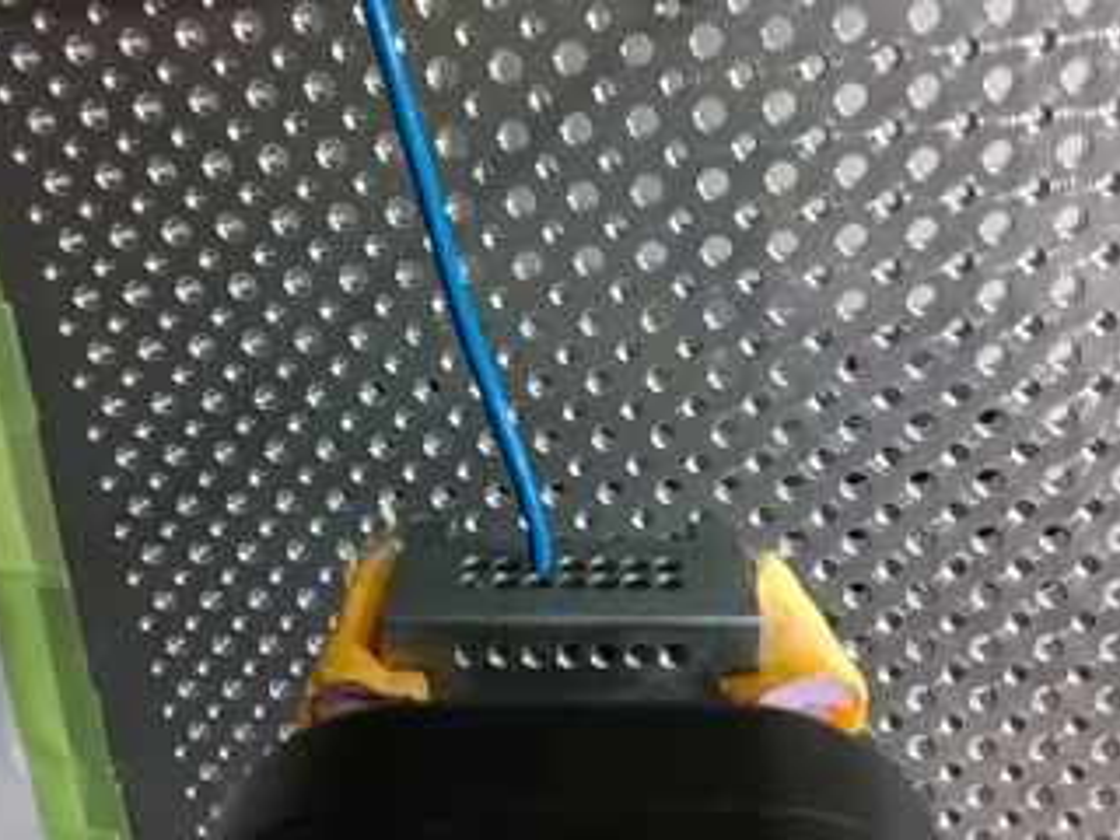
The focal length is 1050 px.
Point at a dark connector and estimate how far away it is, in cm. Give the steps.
Location: (572, 610)
Opposite edges: (383, 609), (761, 614)
Apparent size = sqrt((761 - 383)**2 + (614 - 609)**2) = 378 px
Real size ~ 4.1 cm
Distance from the camera = focal length * real size / apparent size = 1050 * 4.1 / 378 = 11.4 cm
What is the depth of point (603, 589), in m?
0.118
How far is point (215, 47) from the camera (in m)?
0.333
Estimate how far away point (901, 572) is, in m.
0.350
